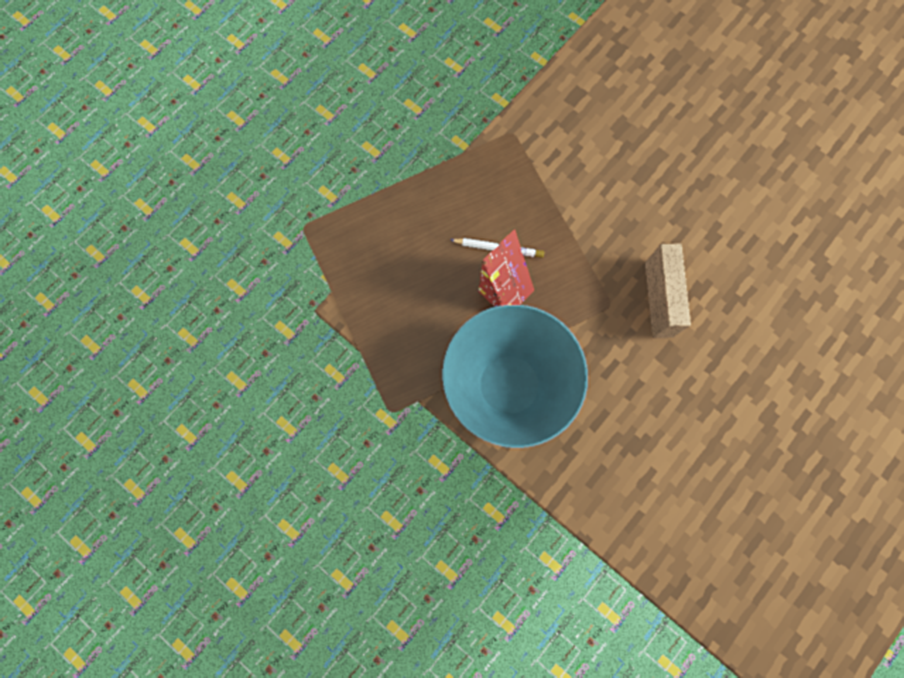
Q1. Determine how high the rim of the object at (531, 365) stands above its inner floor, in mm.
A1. 73

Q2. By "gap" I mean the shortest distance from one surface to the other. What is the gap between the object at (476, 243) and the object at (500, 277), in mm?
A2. 15

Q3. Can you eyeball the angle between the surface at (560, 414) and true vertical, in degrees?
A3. 30

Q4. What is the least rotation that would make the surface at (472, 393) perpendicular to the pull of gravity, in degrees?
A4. 57

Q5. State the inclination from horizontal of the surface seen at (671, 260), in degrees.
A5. 1

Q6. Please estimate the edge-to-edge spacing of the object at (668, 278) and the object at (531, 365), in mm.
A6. 113

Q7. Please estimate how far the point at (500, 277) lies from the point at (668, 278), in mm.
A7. 201

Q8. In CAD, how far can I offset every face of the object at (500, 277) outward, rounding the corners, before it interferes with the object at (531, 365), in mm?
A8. 31

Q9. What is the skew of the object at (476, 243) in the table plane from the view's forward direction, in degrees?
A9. 81

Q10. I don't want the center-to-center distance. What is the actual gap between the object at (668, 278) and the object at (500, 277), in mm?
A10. 147

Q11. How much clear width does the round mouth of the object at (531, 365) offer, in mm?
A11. 159

